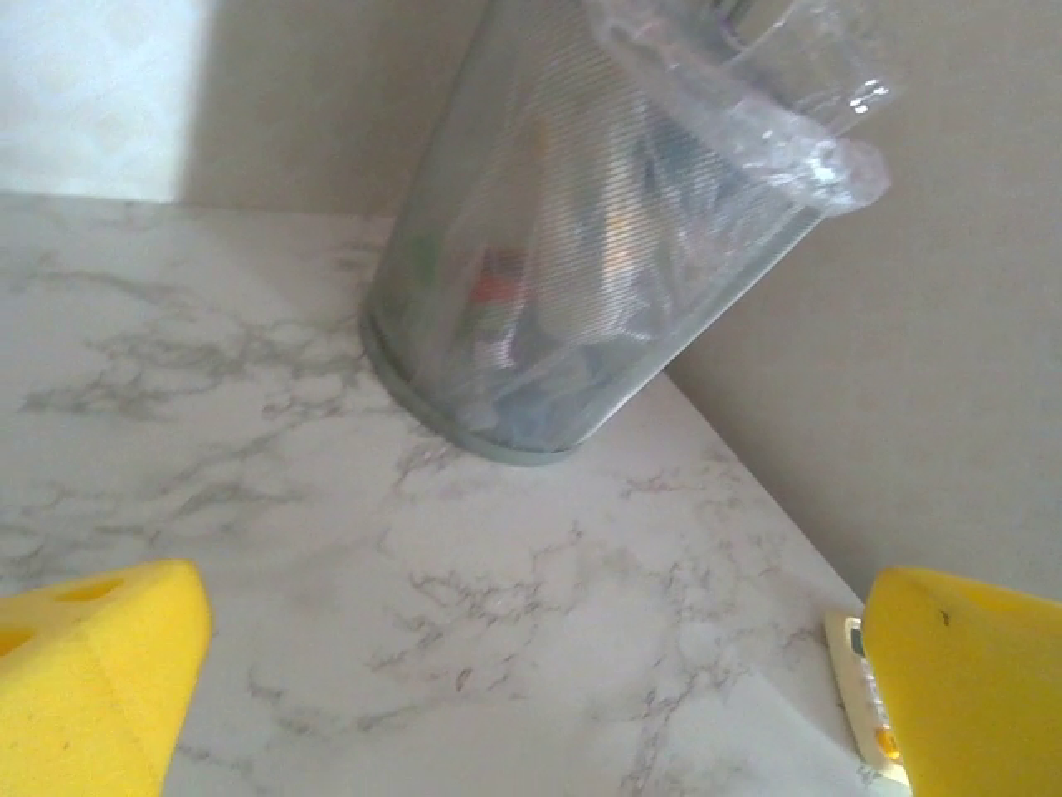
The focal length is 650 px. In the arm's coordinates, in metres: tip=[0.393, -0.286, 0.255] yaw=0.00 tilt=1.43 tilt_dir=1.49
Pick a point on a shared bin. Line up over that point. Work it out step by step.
Shared bin: pixel (548, 316)
Where the gripper would land: below the picture
Offset right in the picture ≈ 0.067 m
Offset up in the picture ≈ 0.274 m
Picture right, in the arm's axes = (cos(yaw), sin(yaw)) = (cos(0.00), sin(0.00)) = (1.000, 0.000)
Picture up, in the arm's axes = (-sin(yaw), cos(yaw)) = (0.000, 1.000)
Move = offset right · picture right + offset up · picture up = 0.067 · (1.000, 0.000) + 0.274 · (0.000, 1.000) = (0.067, 0.274) m
New position = tip + move = (0.393, -0.286) + (0.067, 0.274) = (0.460, -0.012) m
Distance to move = √(0.067² + 0.274²) = 0.282 m
Lined up before moving (within 0.02 m)? 0.282 ≥ 0.02, so no
